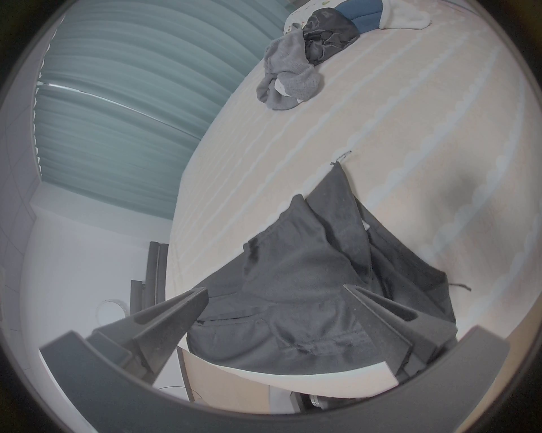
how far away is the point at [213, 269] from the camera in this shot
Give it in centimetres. That's 34.9 centimetres.
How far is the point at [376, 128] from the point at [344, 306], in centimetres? Close to 21.6 centimetres.
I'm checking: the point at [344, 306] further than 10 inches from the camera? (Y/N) N
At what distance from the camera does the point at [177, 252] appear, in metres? It's about 0.692 metres away.
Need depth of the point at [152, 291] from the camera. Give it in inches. 59.6 inches, roughly.
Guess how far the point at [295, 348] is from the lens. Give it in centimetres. That's 14.1 centimetres.
